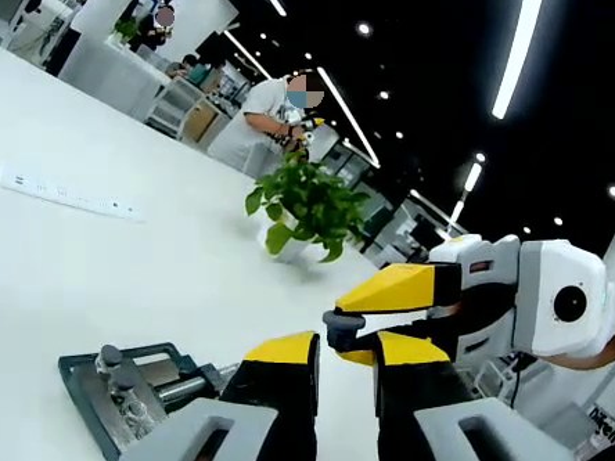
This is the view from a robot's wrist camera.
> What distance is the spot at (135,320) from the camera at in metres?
0.29
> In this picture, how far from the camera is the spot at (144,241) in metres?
0.44
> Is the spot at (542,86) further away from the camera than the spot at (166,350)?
yes
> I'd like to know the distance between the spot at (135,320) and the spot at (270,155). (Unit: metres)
1.43
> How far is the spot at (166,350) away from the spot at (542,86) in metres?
3.13
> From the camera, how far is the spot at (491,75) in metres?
2.28
